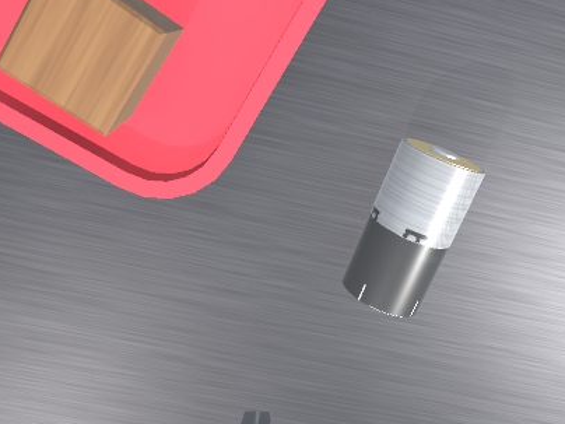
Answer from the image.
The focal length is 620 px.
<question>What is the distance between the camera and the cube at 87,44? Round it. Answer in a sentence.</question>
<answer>The camera is separated from the cube at 87,44 by 19 centimeters.</answer>
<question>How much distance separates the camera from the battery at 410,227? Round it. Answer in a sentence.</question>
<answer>The photo places the battery at 410,227 at a depth of 22 centimeters.</answer>
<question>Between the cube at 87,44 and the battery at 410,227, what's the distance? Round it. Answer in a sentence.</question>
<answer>The distance separating the cube at 87,44 and the battery at 410,227 is roughly 12 centimeters.</answer>
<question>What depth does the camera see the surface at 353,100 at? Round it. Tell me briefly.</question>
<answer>The surface at 353,100 is at a depth of 24 centimeters.</answer>
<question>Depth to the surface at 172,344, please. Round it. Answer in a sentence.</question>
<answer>The distance between the lens and the surface at 172,344 is 27 centimeters.</answer>
